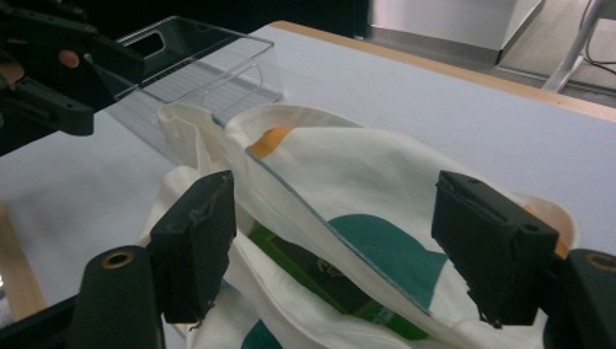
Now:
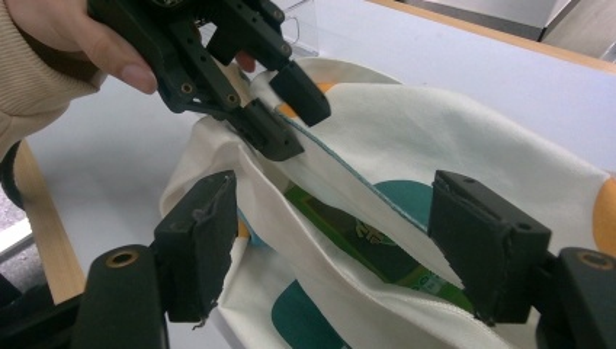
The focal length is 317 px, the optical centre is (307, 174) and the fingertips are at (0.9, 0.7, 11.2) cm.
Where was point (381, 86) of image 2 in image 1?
[333, 129]
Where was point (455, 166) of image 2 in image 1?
[403, 199]
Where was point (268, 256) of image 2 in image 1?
[236, 295]
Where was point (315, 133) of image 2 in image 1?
[277, 171]
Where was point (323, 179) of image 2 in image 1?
[283, 215]
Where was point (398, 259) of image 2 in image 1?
[354, 292]
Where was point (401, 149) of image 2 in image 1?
[354, 185]
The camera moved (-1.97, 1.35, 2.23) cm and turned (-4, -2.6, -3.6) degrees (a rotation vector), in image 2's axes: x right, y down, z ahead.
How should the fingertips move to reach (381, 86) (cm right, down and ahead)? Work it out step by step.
Same point in image 1: (333, 129)
Lens distortion: small
With the camera's turn undone = (333, 129) rotated by (4, 2.6, 3.6) degrees = (351, 108)
Parallax in x = 351 - 381 = -30 px
Pixels from centre = 351 - 307 = 44 px
Depth = (focal length * move right - pixels from centre * move ahead) / parallax = (317 * (-1.97) - 44 * 2.23) / (-30) = (-624.49 - 98.12) / (-30) = -722.61 / (-30) = 24.1 cm
Right of the camera = (x - centre x) * depth / focal length = (381 - 307) * 24.1 / 317 = 5.6 cm
Down from the camera = (y - centre y) * depth / focal length = (86 - 174) * 24.1 / 317 = -6.7 cm
Offset = (right, down, depth) - fingertips = (5.6, -6.7, 24.1) - (0.9, 0.7, 11.2) = (4.7, -7.4, 12.9) cm
Between the fingers? no
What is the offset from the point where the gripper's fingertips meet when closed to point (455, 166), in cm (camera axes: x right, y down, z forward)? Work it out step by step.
Same point in image 1: (403, 199)
Lens distortion: small
With the camera's turn undone = (403, 199) rotated by (4, 2.6, 3.6) degrees = (417, 184)
Parallax in x = 417 - 455 = -38 px
Pixels from centre = 417 - 307 = 110 px
Depth = (focal length * move right - pixels from centre * move ahead) / parallax = (317 * (-1.97) - 110 * 2.23) / (-38) = (-624.49 - 245.3) / (-38) = -869.79 / (-38) = 22.9 cm
Right of the camera = (x - centre x) * depth / focal length = (455 - 307) * 22.9 / 317 = 10.7 cm
Down from the camera = (y - centre y) * depth / focal length = (166 - 174) * 22.9 / 317 = -0.6 cm
Offset = (right, down, depth) - fingertips = (10.7, -0.6, 22.9) - (0.9, 0.7, 11.2) = (9.8, -1.3, 11.7) cm
Between the fingers? no
